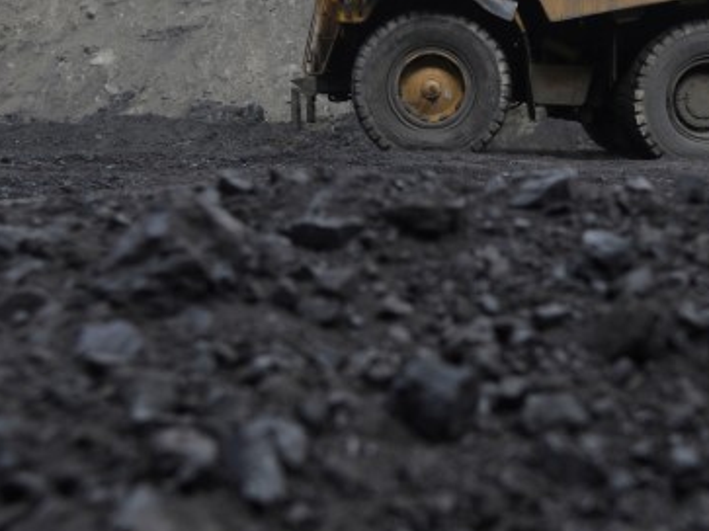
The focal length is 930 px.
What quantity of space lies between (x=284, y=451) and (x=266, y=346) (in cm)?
39

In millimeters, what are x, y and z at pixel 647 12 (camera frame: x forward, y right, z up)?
(7017, 2285, 1980)

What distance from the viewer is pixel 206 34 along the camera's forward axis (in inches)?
528

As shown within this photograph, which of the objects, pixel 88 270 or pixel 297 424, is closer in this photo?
pixel 297 424

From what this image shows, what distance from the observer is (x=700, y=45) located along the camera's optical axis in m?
6.90

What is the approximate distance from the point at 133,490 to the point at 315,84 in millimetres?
6443

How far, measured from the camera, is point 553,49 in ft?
24.2

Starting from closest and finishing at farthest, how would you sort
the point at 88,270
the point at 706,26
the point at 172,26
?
the point at 88,270 → the point at 706,26 → the point at 172,26

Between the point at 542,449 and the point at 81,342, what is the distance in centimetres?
101

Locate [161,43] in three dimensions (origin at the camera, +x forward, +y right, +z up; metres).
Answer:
(13.44, -2.64, 3.09)

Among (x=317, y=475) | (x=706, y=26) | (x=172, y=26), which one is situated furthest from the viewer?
(x=172, y=26)

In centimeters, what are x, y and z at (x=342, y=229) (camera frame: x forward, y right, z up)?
(256, -3, 10)

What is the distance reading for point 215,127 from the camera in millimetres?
10500

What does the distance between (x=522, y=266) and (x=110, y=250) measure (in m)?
1.09

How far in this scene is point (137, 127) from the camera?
10.6 m

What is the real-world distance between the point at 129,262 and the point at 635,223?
140cm

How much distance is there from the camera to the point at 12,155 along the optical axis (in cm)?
756

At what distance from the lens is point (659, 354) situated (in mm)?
2036

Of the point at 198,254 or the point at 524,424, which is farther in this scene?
the point at 198,254

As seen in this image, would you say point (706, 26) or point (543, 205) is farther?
point (706, 26)

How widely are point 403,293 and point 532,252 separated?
0.40m

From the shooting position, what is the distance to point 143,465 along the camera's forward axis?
5.58 ft

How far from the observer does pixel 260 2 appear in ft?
45.1
